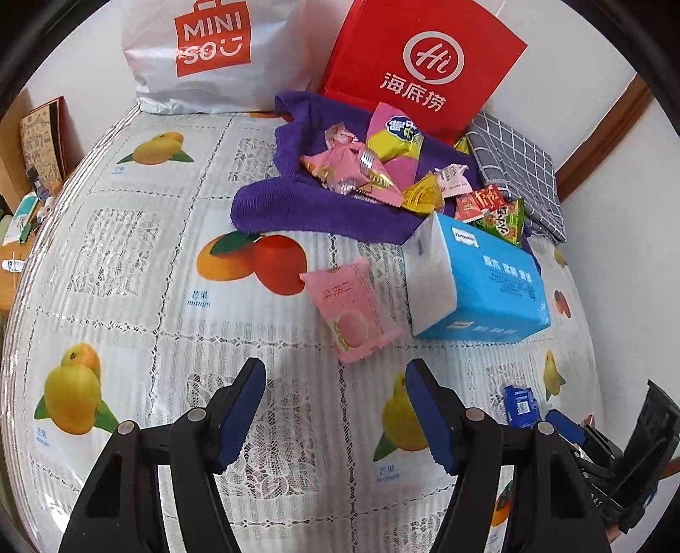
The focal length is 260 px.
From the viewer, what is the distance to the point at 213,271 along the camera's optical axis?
6.71 inches

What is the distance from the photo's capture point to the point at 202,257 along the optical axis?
0.564 ft

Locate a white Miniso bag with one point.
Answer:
(213, 51)

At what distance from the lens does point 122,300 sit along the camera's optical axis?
0.448 feet

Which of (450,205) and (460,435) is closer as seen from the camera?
(460,435)

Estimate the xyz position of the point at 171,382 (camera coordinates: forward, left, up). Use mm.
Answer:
(131, 100, -53)

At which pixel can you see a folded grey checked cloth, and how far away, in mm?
(519,170), 386 mm

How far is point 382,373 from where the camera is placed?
0.594 ft

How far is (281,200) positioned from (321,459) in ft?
0.590

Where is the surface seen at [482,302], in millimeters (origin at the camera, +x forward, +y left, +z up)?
(167, -104, -5)

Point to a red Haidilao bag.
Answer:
(421, 64)

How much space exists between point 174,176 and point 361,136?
0.238m

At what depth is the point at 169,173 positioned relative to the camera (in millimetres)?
190

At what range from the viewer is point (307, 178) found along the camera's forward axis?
0.645 feet

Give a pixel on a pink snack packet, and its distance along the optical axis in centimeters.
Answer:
(353, 311), 17.4 centimeters

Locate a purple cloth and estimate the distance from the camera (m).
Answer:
(281, 209), 0.187 m

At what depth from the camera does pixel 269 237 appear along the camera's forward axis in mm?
197

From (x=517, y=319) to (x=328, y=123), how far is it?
315mm

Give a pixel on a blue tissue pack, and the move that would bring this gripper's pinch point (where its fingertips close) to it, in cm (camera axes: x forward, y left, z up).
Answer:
(480, 285), offset (4.1, -10.6, 4.2)

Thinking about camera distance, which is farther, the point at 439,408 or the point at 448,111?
the point at 448,111

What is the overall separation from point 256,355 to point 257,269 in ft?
0.205

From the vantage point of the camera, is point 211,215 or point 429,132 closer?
point 211,215

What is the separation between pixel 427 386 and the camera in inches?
3.52
